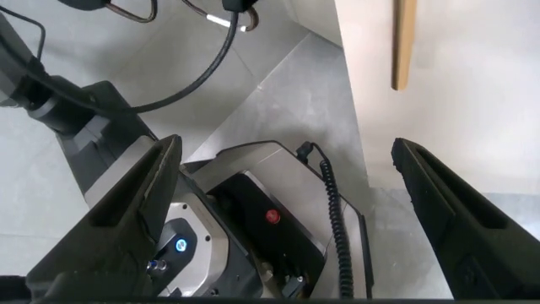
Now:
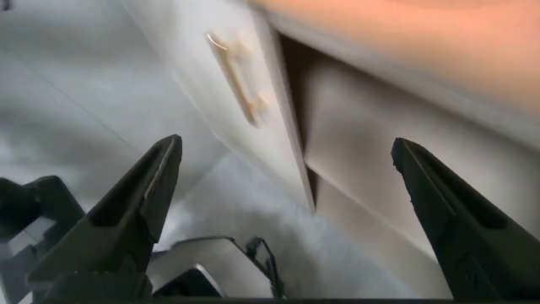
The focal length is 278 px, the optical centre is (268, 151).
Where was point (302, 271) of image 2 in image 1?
[358, 180]
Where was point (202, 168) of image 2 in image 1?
[247, 83]
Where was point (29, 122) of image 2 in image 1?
[69, 14]
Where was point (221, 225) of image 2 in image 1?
[269, 138]
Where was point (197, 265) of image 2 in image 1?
[246, 169]
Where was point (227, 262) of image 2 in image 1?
[278, 166]
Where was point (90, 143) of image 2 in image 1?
[132, 44]
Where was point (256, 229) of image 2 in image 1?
[307, 140]
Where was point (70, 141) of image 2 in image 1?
[112, 41]
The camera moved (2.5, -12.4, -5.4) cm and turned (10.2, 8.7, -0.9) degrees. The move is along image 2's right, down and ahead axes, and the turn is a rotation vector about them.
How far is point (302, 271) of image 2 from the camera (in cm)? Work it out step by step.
Same point in image 1: (358, 180)
Lens distortion: small
Corrected for the turn = (358, 180) rotated by (-10.2, -8.7, 0.9) degrees = (315, 231)
Disparity in y = 231 - 271 = -40 px
Pixels from centre = 231 - 151 = 80 px
Depth = (focal length × move down - pixels from centre × move ahead) / disparity = (278 × (-12.4) - 80 × (-5.4)) / (-40) = (-3447.2 - (-432)) / (-40) = -3015.2 / (-40) = 75.4 cm
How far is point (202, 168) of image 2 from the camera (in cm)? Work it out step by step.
Same point in image 1: (247, 83)
Lens distortion: small
Corrected for the turn = (247, 83) rotated by (-10.2, -8.7, 0.9) degrees = (205, 132)
Disparity in y = 132 - 168 = -36 px
Pixels from centre = 132 - 151 = -19 px
Depth = (focal length × move down - pixels from centre × move ahead) / disparity = (278 × (-12.4) - (-19) × (-5.4)) / (-36) = (-3447.2 - 102.6) / (-36) = -3549.8 / (-36) = 98.6 cm
